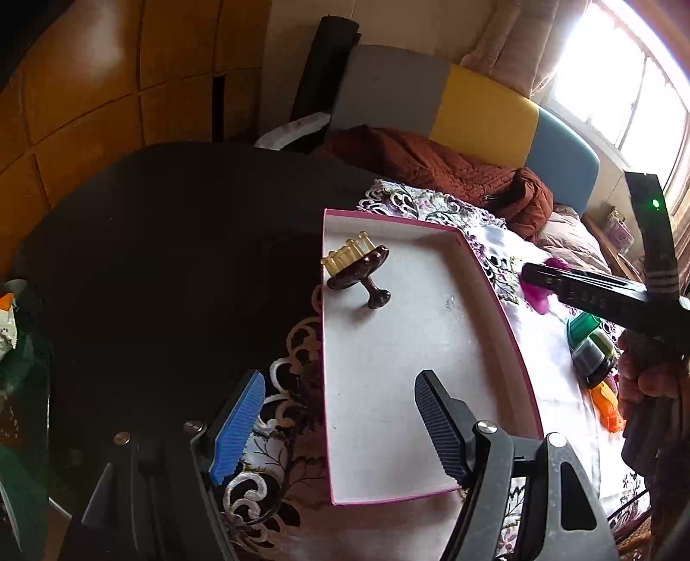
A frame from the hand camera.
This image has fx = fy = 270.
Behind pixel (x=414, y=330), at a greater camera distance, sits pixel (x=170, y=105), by 341 mm.
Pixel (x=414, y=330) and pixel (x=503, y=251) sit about 271 mm from each other.
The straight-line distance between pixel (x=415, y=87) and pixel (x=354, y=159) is 418 mm.
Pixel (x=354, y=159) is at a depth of 705 mm.
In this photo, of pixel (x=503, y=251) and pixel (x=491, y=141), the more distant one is pixel (x=491, y=141).
